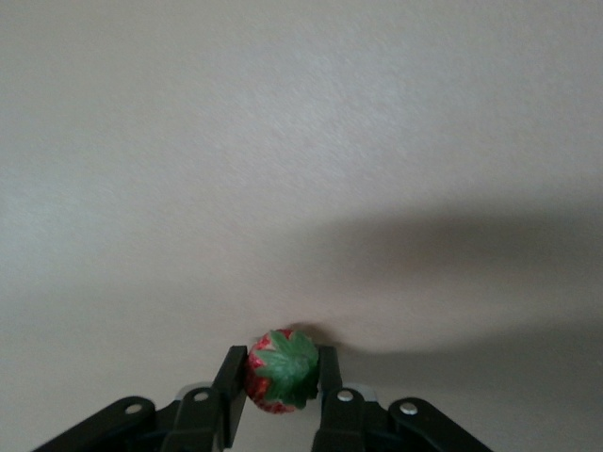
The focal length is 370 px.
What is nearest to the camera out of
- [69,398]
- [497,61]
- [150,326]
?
[497,61]

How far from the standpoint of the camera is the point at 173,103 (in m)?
0.163

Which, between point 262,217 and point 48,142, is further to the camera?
point 48,142

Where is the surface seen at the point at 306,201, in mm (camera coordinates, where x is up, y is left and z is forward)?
(12, -1, 152)

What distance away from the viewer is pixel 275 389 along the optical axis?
13.7cm

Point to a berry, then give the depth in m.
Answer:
(280, 372), 0.138 m

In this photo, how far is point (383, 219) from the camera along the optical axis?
0.145 meters

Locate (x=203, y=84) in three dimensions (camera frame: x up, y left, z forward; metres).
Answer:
(0.063, 0.044, 0.158)

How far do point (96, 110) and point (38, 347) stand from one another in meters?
0.138

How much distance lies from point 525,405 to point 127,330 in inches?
7.21

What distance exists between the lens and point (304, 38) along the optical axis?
144 mm

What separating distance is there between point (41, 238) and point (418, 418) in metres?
0.202

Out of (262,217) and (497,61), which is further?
(262,217)

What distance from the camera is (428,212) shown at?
0.459ft

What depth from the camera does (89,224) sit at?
0.184 meters

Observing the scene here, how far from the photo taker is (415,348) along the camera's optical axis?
0.148 metres

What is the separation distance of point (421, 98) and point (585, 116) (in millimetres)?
54

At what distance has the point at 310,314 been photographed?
0.520ft
